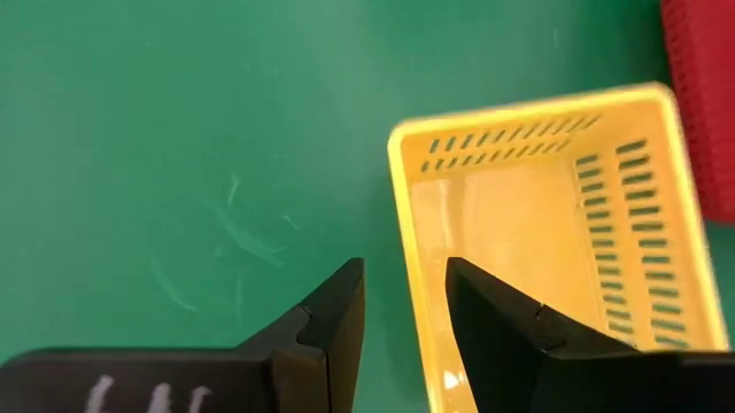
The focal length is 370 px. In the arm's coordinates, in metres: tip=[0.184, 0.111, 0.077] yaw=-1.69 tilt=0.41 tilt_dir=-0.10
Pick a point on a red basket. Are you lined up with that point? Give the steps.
Red basket: at (697, 18)
Where the gripper would land: (393, 252)
Offset right in the image ≈ 0.146 m
Offset up in the image ≈ 0.112 m
Image right, in the arm's axes = (cos(yaw), sin(yaw)) = (cos(-1.69), sin(-1.69)) = (-0.119, -0.993)
Image up, in the arm's axes = (-sin(yaw), cos(yaw)) = (0.993, -0.119)
Move = offset right × image right + offset up × image up = 0.146 × (-0.119, -0.993) + 0.112 × (0.993, -0.119) = (0.094, -0.158) m
New position = tip + move = (0.184, 0.111) + (0.094, -0.158) = (0.278, -0.047) m
Distance to move = √(0.094² + (-0.158)²) = 0.184 m
Lined up (within 0.02 m)? 0.184 ≥ 0.02, so no
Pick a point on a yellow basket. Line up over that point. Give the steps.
Yellow basket: at (544, 189)
Where the gripper would land: (393, 252)
Offset right in the image ≈ 0.080 m
Offset up in the image ≈ 0.033 m
Image right, in the arm's axes = (cos(yaw), sin(yaw)) = (cos(-1.69), sin(-1.69)) = (-0.119, -0.993)
Image up, in the arm's axes = (-sin(yaw), cos(yaw)) = (0.993, -0.119)
Move = offset right × image right + offset up × image up = 0.080 × (-0.119, -0.993) + 0.033 × (0.993, -0.119) = (0.023, -0.083) m
New position = tip + move = (0.184, 0.111) + (0.023, -0.083) = (0.207, 0.028) m
Distance to move = √(0.023² + (-0.083)²) = 0.086 m
Lined up already (within 0.02 m)? 0.086 ≥ 0.02, so no
